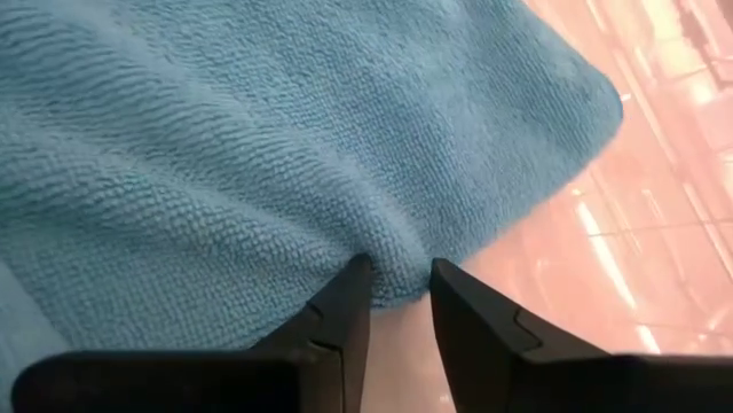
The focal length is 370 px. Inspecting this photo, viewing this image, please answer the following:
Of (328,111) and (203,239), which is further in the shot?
(328,111)

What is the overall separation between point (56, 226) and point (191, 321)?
40 mm

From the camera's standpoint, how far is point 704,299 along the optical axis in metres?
0.179

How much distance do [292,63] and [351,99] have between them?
0.023 meters

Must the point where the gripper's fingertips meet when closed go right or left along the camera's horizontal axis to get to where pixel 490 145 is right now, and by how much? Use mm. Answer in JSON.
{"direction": "right", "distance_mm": 37}

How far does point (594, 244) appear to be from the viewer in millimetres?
153

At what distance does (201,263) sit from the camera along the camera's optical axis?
0.100 meters

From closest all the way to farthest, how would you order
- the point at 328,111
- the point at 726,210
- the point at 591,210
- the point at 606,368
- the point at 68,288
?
the point at 606,368, the point at 68,288, the point at 328,111, the point at 591,210, the point at 726,210

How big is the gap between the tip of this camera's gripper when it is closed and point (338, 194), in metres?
0.030

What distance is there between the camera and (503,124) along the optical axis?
0.147 meters

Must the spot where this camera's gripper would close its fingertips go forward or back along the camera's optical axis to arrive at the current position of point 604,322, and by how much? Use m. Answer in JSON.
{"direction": "forward", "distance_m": 0.034}

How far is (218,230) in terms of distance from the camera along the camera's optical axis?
0.101 metres

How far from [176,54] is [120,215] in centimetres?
5.1

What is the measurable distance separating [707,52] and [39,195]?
0.355 m

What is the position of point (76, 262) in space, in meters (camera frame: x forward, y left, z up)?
(0.092, 0.073, -0.014)

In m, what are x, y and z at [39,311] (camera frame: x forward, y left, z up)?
(0.087, 0.078, -0.025)

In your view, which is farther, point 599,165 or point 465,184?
point 599,165

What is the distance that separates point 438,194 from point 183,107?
84 millimetres

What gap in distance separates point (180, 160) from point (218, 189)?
1.3cm

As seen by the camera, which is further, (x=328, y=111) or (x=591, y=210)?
(x=591, y=210)

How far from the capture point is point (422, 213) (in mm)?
128

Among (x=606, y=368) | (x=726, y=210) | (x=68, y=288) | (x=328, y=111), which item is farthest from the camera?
(x=726, y=210)

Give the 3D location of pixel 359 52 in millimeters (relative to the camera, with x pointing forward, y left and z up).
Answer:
(130, 3, 55)

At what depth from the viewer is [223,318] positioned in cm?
9.8

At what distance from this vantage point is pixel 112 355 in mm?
34

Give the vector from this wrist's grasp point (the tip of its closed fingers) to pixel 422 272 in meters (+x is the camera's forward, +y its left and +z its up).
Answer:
(0.007, -0.006, -0.002)

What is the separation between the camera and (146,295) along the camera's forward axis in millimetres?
95
